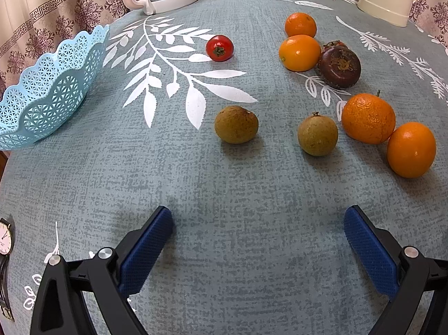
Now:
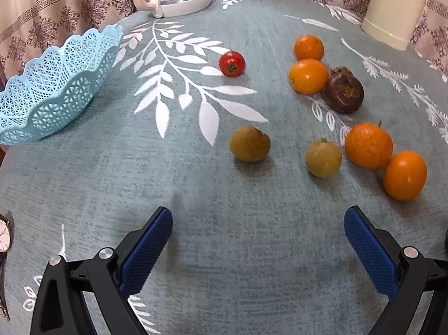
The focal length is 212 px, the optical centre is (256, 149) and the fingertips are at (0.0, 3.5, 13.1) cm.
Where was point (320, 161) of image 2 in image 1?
[312, 137]
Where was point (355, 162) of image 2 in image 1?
[354, 138]
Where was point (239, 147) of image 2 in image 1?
[224, 128]
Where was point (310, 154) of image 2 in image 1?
[301, 130]
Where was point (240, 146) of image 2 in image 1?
[225, 127]
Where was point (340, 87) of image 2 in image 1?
[333, 60]
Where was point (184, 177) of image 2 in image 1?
[169, 166]
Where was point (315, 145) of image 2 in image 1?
[307, 120]
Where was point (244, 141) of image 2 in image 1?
[228, 122]
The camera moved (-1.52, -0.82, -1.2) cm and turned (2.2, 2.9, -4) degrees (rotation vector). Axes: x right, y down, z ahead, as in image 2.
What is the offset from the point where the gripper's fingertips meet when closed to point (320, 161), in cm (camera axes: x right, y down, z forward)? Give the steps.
Same point in image 1: (312, 137)
Lens distortion: small
Without the rotation = (312, 137) rotated by (-2.2, -2.9, 4) degrees = (301, 149)
Parallax in x = 301 - 320 = -19 px
Pixels from centre = 301 - 256 = 45 px
Depth = (focal length · move right - pixels from centre · move ahead) / parallax = (212 · (-1.52) - 45 · (-1.2)) / (-19) = (-322.24 - (-54)) / (-19) = -268.24 / (-19) = 14.1 cm
Right of the camera ≈ 4.4 cm
Down from the camera ≈ 0.9 cm
From the fingertips = (right, down, depth) - fingertips = (4.4, 0.9, 14.1) - (0.0, 3.5, 13.1) = (4.4, -2.6, 1.0) cm
Between the fingers? no
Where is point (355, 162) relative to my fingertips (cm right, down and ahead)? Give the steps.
Same point in image 1: (354, 138)
Lens distortion: small
Without the rotation = (354, 138) rotated by (-2.2, -2.9, 4) degrees = (341, 153)
Parallax in x = 341 - 355 = -14 px
Pixels from centre = 341 - 256 = 85 px
Depth = (focal length · move right - pixels from centre · move ahead) / parallax = (212 · (-1.52) - 85 · (-1.2)) / (-14) = (-322.24 - (-102)) / (-14) = -220.24 / (-14) = 15.7 cm
Right of the camera ≈ 7.9 cm
Down from the camera ≈ 1.1 cm
From the fingertips = (right, down, depth) - fingertips = (7.9, 1.1, 15.7) - (0.0, 3.5, 13.1) = (7.9, -2.4, 2.6) cm
Between the fingers? no
